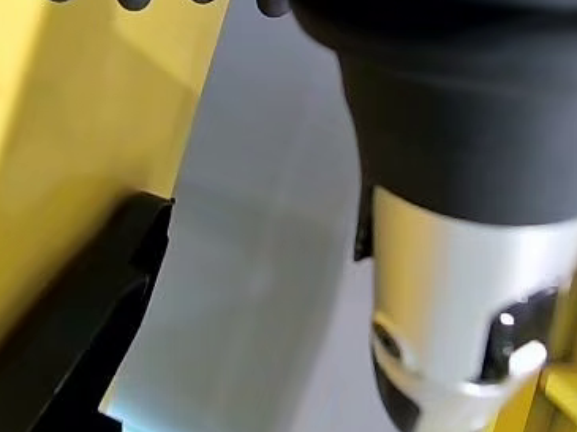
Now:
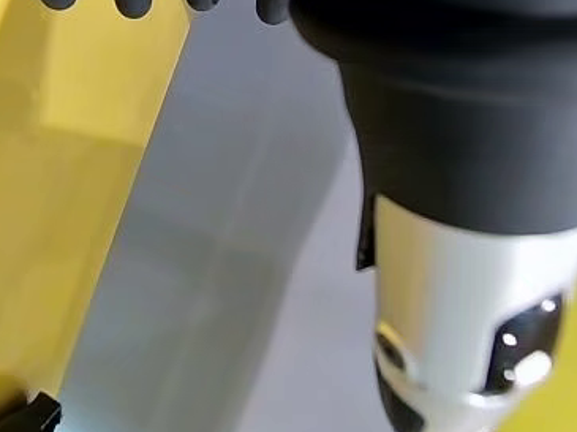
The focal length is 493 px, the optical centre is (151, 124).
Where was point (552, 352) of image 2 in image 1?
on the gripper
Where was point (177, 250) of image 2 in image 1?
[232, 225]
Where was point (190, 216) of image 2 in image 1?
[243, 189]
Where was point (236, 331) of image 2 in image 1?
[296, 305]
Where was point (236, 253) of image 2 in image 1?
[292, 226]
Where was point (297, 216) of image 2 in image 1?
[355, 184]
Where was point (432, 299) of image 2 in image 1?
on the gripper
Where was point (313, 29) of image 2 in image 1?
on the gripper
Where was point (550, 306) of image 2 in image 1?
on the gripper
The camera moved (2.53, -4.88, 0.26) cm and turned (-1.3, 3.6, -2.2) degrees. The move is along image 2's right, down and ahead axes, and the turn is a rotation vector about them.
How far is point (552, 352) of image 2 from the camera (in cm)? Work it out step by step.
Match in image 1: it moves with the camera, so can't triangulate
Depth: about 6.4 cm
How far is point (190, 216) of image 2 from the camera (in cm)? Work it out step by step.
Match in image 1: (243, 189)
Lens distortion: small
Corrected for the turn = (243, 189) rotated by (1.3, -3.6, 2.2) degrees = (209, 180)
Parallax in y = 180 - 216 = -36 px
Pixels from centre = 180 - 124 = 56 px
Depth = (focal length * move down - pixels from centre * move ahead) / parallax = (493 * (-4.88) - 56 * 0.26) / (-36) = (-2405.84 - 14.56) / (-36) = -2420.4 / (-36) = 67.2 cm
